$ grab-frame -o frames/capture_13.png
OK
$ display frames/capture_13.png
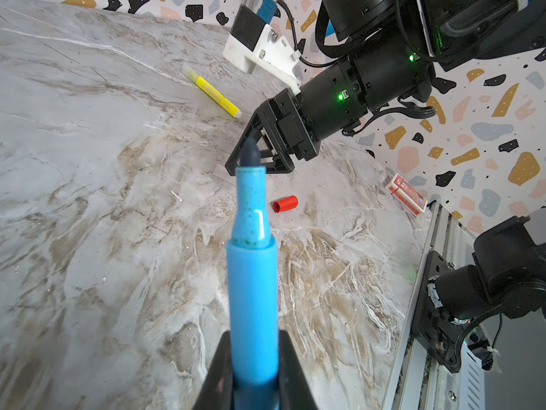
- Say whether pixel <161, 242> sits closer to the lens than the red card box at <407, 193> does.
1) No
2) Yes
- 2
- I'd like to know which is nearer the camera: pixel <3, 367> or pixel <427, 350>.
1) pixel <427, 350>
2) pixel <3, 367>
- 2
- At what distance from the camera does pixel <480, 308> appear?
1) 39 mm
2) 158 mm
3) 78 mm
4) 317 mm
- 4
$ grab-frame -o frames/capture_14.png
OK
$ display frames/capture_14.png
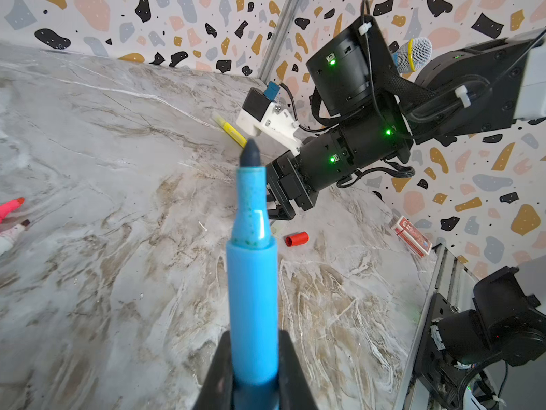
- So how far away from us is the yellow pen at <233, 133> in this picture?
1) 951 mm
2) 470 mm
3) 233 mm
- 2
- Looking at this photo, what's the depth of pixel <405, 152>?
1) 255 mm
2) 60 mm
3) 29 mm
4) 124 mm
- 1
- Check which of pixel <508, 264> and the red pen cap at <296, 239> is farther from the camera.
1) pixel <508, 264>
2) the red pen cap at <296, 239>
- 1
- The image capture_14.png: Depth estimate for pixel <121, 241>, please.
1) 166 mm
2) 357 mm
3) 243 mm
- 3
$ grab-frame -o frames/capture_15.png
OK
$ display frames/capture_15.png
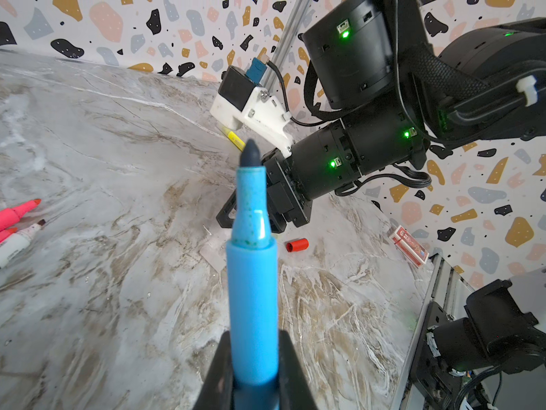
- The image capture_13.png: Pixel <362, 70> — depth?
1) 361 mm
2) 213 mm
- 2
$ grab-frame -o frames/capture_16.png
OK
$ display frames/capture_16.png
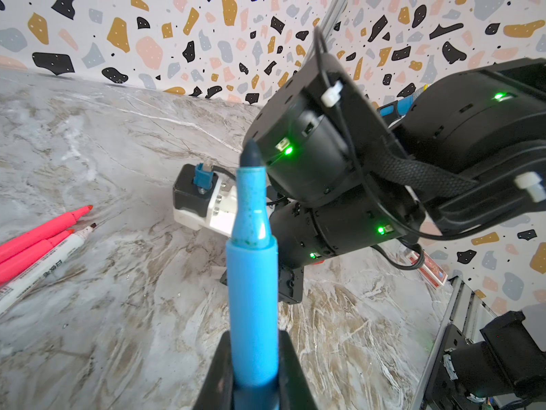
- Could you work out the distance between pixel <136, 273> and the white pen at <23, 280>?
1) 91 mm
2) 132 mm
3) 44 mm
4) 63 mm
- 1
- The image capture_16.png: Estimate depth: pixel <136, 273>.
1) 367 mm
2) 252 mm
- 2
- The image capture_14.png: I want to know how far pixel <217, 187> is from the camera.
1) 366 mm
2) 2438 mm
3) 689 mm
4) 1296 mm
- 1
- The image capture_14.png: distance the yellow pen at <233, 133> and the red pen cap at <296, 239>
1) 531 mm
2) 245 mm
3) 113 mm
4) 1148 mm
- 2
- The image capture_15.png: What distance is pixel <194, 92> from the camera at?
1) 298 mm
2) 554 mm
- 2
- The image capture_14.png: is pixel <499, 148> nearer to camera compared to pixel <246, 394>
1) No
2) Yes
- 1
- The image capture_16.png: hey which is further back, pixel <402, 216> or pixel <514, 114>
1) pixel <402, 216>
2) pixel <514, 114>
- 1
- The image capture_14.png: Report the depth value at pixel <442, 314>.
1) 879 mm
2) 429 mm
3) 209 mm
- 2
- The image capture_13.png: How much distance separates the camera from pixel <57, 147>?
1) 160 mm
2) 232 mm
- 2
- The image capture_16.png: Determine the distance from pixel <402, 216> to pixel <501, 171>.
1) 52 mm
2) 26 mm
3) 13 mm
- 1
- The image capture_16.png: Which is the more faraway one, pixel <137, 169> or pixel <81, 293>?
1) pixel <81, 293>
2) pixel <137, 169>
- 2
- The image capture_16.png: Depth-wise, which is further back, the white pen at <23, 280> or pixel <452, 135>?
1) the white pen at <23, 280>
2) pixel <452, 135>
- 1
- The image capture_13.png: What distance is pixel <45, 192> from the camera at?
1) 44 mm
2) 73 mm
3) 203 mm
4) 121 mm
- 3
